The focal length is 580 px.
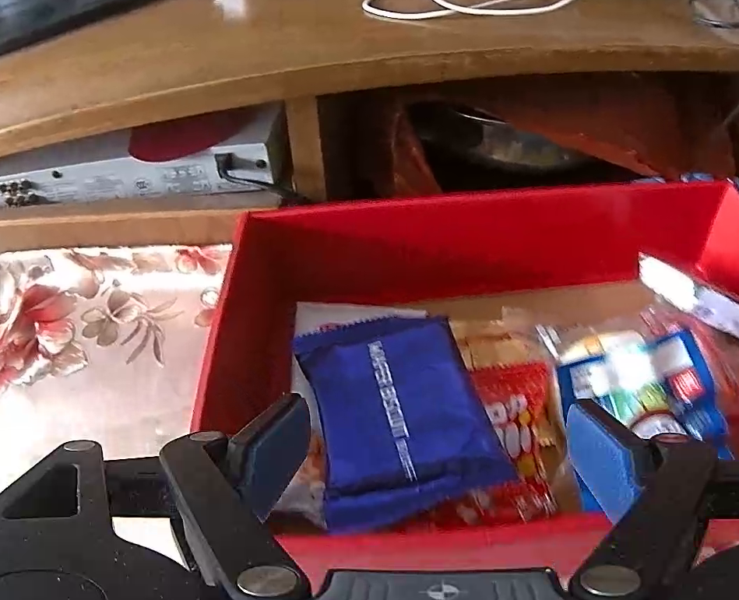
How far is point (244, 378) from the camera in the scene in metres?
0.270

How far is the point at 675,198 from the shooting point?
0.293 meters

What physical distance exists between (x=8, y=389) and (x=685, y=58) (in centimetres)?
46.9

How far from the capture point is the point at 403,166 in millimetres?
400

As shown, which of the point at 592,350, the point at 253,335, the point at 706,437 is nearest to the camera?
the point at 706,437

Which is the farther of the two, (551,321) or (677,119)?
(677,119)

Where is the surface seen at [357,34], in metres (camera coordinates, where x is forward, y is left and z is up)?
(0.322, 0.010, 0.157)

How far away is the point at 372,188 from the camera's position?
42.3 cm

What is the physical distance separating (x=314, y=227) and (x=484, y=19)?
16.4 centimetres

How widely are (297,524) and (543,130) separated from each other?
0.314 m

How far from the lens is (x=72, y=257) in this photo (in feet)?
1.228

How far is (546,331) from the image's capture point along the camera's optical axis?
0.266m

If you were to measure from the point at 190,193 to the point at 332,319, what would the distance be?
0.442 feet

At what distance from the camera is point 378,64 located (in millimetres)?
293

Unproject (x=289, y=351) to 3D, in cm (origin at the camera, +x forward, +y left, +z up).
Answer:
(31.5, 4.4, -2.8)

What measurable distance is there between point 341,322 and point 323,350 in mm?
43

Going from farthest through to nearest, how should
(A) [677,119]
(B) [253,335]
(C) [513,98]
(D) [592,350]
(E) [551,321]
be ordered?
1. (A) [677,119]
2. (C) [513,98]
3. (E) [551,321]
4. (B) [253,335]
5. (D) [592,350]

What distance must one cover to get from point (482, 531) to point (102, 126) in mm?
289

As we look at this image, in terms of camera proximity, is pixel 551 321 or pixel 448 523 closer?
pixel 448 523

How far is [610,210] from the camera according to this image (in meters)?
0.299

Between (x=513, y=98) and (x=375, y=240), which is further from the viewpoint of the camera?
(x=513, y=98)

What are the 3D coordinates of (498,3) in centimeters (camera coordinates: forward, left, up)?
(34.3, -8.1, 19.6)

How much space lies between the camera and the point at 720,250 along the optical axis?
0.300m
